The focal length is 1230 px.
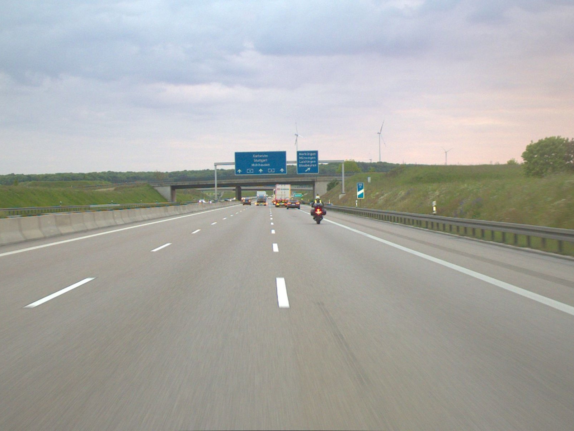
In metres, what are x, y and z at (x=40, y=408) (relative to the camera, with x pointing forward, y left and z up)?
(8.92, 1.80, -1.40)

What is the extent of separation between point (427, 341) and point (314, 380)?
322 cm

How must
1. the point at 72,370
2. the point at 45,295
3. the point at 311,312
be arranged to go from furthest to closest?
the point at 45,295 > the point at 311,312 > the point at 72,370

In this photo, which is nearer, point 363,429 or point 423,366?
point 363,429

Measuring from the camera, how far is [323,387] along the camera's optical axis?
9.91 m

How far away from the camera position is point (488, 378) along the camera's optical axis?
414 inches

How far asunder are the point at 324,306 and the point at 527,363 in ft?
20.0

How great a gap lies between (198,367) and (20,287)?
9.92m

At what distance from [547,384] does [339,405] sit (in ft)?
6.97

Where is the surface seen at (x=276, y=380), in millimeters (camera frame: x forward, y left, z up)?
(10272, 90, -1368)

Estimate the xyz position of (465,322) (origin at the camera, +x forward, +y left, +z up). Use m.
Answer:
(15.22, -2.21, -1.31)

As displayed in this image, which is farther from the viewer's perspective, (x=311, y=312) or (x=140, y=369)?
(x=311, y=312)

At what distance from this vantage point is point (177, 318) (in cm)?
1543

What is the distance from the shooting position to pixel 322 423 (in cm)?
833

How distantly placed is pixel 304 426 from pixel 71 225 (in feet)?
136

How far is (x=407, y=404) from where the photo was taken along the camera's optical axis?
9.14 m

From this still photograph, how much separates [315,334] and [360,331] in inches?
26.3

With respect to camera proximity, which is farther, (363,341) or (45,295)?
(45,295)

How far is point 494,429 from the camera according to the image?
8236 mm

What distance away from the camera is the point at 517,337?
1365cm

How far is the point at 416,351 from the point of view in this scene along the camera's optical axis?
40.5 feet

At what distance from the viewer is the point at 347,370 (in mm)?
11050

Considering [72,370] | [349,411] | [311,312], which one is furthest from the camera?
[311,312]
